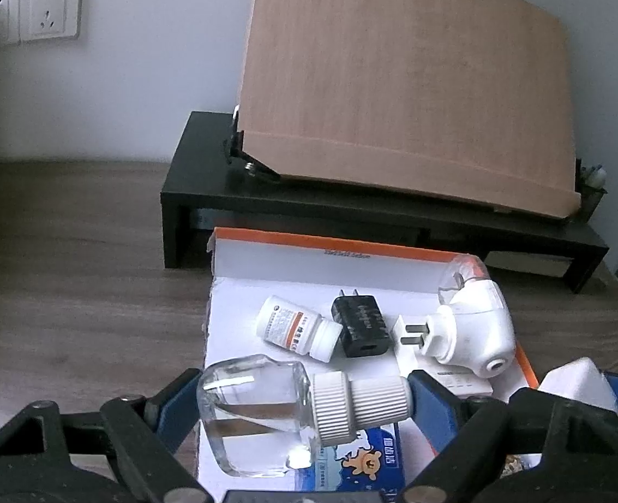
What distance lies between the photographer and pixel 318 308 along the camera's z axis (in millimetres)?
328

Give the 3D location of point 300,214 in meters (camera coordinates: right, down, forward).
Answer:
(-0.006, -0.029, 0.318)

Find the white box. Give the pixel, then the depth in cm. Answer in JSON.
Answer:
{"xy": [353, 266], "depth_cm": 34.4}

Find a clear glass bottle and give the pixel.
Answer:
(255, 414)

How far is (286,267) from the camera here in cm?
33.7

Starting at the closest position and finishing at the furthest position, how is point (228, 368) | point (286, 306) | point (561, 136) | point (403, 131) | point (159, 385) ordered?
point (228, 368), point (159, 385), point (286, 306), point (403, 131), point (561, 136)

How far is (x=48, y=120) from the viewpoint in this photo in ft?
1.420

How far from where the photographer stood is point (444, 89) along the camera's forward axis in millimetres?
364

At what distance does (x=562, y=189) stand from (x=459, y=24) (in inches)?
8.31

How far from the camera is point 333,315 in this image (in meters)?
0.316

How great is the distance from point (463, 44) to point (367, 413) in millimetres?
389

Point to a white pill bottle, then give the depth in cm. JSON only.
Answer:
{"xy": [295, 329], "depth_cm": 27.1}

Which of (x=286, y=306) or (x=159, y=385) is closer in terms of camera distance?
(x=159, y=385)

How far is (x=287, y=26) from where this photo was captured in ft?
1.082

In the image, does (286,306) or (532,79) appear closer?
(286,306)

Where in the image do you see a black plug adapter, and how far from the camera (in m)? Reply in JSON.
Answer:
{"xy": [361, 326], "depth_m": 0.292}

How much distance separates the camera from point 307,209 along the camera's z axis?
0.316 meters

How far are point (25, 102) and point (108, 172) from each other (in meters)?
0.163

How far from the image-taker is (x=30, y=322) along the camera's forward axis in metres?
0.260

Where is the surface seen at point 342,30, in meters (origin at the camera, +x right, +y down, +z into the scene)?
(0.031, -0.207, 0.340)

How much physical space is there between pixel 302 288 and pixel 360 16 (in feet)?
0.861
